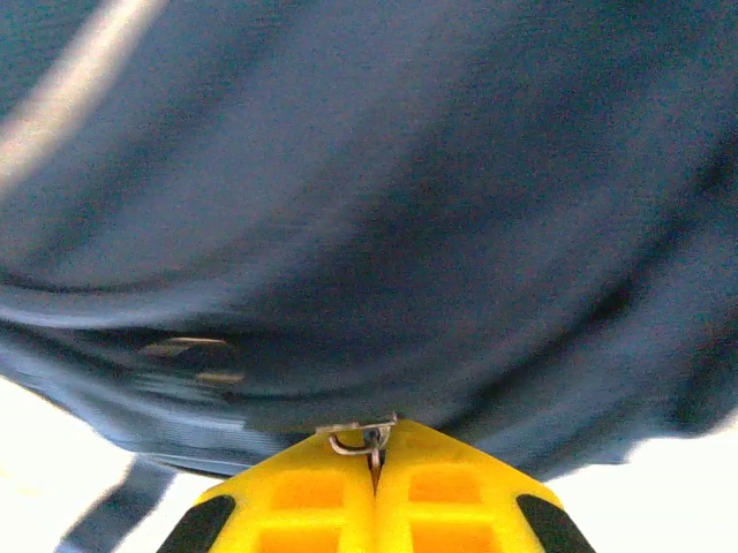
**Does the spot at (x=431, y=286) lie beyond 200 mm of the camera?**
no

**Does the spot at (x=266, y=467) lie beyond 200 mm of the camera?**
no

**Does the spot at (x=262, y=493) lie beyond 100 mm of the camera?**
no

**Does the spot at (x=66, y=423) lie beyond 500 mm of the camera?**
no

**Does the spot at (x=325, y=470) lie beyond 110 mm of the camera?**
no

